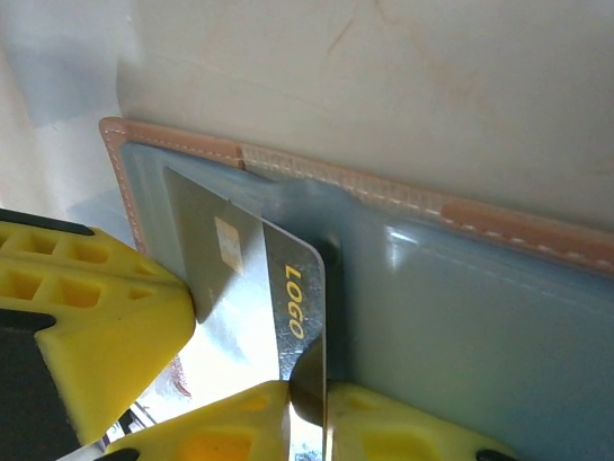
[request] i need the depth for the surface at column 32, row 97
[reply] Somewhere near 16.4 cm.
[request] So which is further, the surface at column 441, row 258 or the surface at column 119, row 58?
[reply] The surface at column 119, row 58 sits farther back.
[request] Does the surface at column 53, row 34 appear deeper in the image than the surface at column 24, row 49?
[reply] no
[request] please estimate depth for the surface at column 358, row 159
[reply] Its depth is about 6.9 cm.
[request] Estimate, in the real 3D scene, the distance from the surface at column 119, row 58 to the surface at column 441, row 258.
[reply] Estimated: 9.0 cm.
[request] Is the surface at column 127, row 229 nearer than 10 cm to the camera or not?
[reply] no
